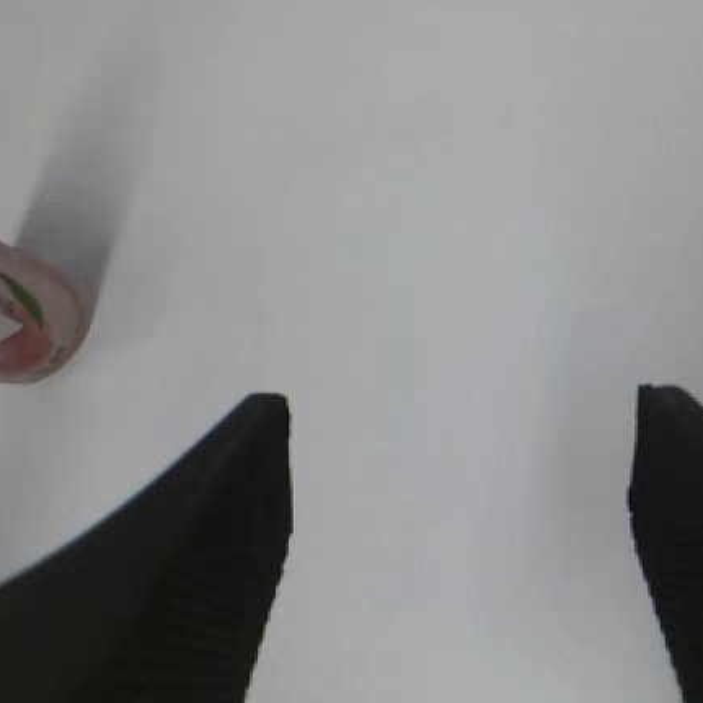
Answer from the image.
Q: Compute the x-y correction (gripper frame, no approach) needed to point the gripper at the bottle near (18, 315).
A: left: 0.187 m, down: 0.083 m
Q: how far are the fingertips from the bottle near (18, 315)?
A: 0.297 m
